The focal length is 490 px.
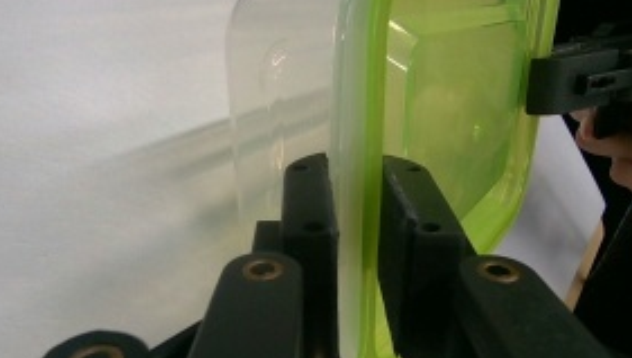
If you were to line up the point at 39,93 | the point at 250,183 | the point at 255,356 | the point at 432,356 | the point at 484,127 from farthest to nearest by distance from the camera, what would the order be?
the point at 484,127 → the point at 250,183 → the point at 39,93 → the point at 432,356 → the point at 255,356

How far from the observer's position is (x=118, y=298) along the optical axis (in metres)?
0.129

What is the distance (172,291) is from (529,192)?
0.901ft

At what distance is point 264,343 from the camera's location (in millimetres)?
60

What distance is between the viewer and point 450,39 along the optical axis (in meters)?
0.179

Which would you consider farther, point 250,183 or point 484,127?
point 484,127

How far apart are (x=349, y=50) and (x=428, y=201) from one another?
0.033 metres

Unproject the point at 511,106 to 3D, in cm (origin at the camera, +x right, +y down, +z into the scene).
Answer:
(8.4, -3.1, 21.2)

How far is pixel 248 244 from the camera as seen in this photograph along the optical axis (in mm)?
162

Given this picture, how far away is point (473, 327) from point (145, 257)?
0.101 m

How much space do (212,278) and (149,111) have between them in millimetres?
58

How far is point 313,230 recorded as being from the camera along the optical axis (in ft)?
0.274

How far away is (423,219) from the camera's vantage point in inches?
3.35

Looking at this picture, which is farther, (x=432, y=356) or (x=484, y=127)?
(x=484, y=127)

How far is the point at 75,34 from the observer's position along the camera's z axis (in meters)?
0.153

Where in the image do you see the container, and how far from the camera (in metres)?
(428, 86), 0.182 metres

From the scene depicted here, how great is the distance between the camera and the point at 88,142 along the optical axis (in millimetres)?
142

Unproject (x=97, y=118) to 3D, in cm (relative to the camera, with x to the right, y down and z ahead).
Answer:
(-6.5, -1.8, 14.7)
